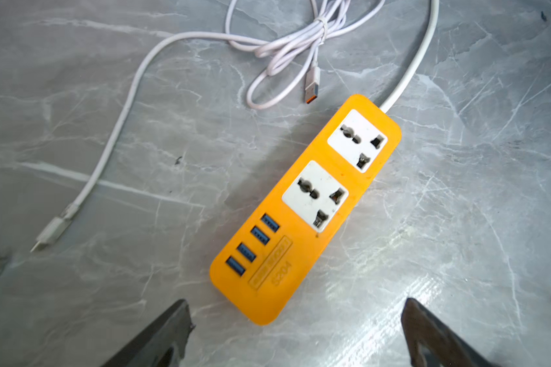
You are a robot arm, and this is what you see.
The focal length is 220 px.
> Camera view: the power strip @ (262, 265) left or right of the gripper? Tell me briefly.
Left!
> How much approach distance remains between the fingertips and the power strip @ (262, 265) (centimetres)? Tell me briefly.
3.9 centimetres forward.
